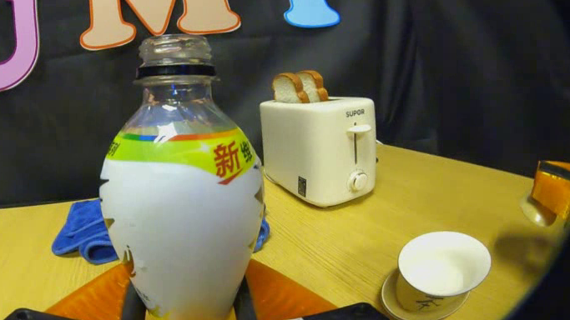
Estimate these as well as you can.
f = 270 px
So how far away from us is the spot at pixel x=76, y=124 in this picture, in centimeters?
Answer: Roughly 45.5 centimeters from the viewpoint.
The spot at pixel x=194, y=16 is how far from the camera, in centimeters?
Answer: Approximately 51.7 centimeters.
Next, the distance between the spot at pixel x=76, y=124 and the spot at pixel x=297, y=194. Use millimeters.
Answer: Roughly 505 millimeters.
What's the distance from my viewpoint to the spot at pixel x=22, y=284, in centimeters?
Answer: It's about 16.4 centimeters away.
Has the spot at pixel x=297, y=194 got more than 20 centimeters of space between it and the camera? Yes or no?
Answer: yes
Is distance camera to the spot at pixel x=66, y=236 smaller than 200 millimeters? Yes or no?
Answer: no
